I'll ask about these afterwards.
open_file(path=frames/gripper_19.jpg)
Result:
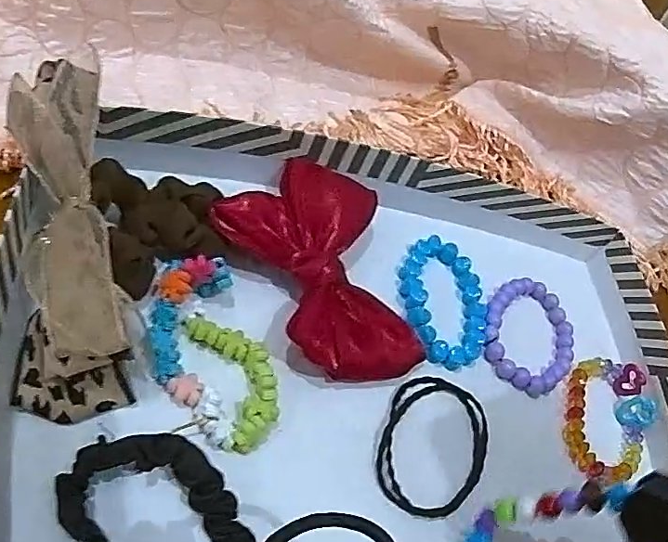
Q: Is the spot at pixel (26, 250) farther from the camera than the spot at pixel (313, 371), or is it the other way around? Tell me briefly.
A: The spot at pixel (313, 371).
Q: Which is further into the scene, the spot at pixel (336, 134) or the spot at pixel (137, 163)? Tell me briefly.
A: The spot at pixel (336, 134).
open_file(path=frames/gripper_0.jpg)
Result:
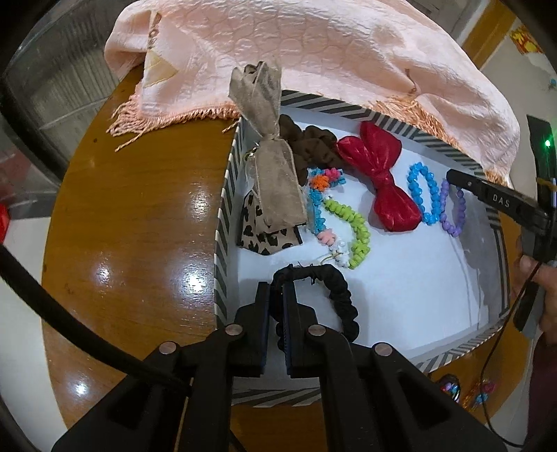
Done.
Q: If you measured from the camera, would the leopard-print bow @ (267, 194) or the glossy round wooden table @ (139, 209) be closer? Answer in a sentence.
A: The leopard-print bow is closer to the camera.
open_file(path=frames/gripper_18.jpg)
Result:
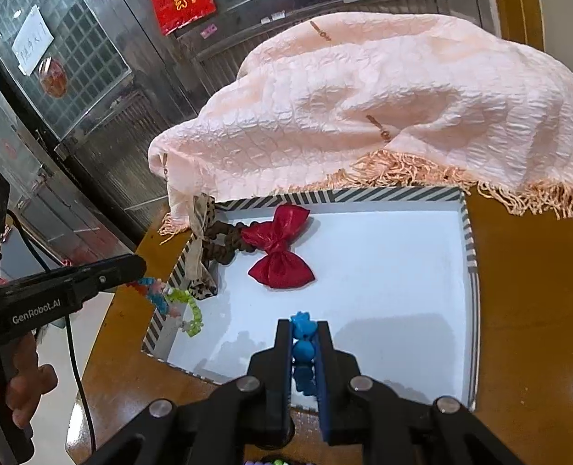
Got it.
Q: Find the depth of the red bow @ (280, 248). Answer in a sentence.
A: It's roughly 31.3 cm from the lens.
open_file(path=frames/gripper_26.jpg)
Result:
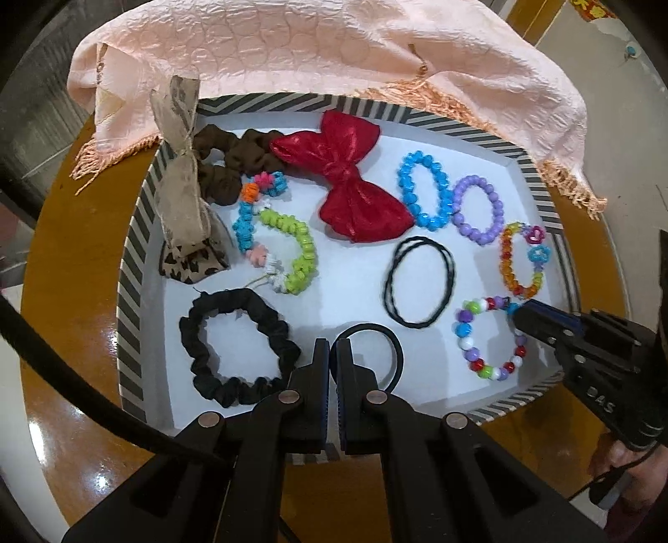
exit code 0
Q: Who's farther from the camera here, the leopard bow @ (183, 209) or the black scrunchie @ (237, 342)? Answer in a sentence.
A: The black scrunchie is further away.
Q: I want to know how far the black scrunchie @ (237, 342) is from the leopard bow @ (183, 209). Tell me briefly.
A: About 7.8 cm.
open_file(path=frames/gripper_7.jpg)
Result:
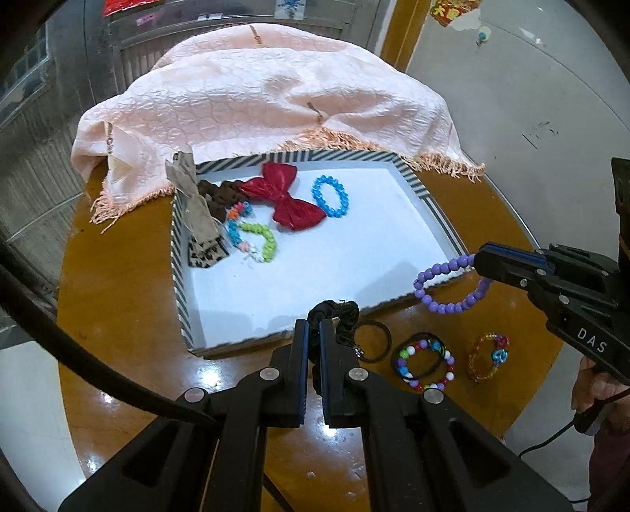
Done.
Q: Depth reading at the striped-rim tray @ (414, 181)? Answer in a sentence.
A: The camera is 33.3 cm from the striped-rim tray @ (414, 181).
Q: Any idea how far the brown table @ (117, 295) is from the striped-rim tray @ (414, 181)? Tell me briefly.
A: About 42.5 cm apart.
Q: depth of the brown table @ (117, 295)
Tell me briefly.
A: Roughly 20.0 cm.
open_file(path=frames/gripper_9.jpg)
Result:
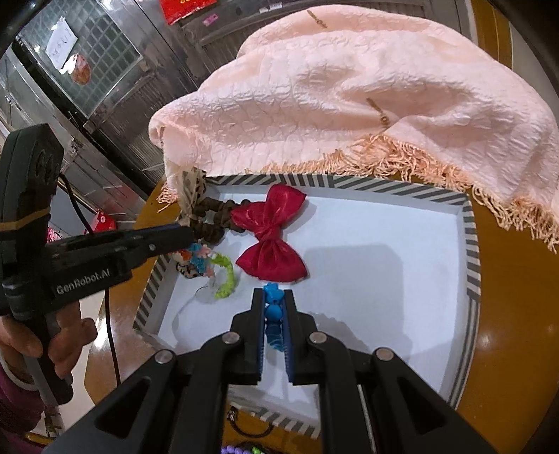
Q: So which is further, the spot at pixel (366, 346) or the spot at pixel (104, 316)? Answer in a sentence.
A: The spot at pixel (104, 316) is further.
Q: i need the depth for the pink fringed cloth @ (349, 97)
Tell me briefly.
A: Approximately 24.8 cm.
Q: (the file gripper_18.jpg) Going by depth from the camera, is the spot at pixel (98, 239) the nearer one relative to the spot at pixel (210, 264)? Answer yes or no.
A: no
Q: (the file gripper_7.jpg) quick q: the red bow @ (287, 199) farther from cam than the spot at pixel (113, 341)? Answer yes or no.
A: yes
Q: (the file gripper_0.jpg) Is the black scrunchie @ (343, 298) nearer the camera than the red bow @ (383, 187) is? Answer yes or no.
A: yes
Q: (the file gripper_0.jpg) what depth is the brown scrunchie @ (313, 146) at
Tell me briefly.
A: 15.4 cm from the camera.
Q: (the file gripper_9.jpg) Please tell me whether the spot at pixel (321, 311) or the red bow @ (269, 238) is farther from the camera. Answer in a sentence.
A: I'd go with the red bow @ (269, 238).
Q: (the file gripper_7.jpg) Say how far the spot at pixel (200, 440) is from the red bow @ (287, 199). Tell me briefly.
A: Just about 25.7 cm.
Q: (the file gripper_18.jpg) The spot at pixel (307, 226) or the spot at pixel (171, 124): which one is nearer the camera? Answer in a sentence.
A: Pretty sure it's the spot at pixel (307, 226).
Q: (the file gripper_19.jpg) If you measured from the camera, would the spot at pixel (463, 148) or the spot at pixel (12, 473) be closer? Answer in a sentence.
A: It looks like the spot at pixel (12, 473) is nearer.
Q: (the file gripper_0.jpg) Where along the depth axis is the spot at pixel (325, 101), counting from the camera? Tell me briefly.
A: Maybe 16.3 cm.
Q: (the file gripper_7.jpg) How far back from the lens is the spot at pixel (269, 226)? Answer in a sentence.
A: That's 27.4 cm.
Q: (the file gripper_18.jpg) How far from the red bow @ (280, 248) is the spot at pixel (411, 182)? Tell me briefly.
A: Roughly 18.2 cm in a straight line.
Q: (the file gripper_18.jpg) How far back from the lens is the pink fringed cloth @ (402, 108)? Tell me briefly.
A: Maybe 31.1 cm.
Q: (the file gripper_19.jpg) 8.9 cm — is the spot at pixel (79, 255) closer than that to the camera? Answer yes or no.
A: no
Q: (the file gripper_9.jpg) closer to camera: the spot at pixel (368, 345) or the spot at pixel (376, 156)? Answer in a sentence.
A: The spot at pixel (368, 345) is in front.
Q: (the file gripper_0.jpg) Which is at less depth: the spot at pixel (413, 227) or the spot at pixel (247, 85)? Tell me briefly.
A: Closer: the spot at pixel (247, 85)
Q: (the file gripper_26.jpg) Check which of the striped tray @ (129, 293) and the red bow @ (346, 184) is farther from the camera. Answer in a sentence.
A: The red bow is more distant.
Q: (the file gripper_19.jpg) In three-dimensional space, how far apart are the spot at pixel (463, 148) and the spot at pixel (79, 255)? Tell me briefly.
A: Around 27.3 cm, point to point.
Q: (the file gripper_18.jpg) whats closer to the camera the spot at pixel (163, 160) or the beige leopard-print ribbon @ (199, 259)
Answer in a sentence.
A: Pretty sure it's the beige leopard-print ribbon @ (199, 259).
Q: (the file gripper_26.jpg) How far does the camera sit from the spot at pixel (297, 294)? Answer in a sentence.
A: The depth is 14.7 cm.
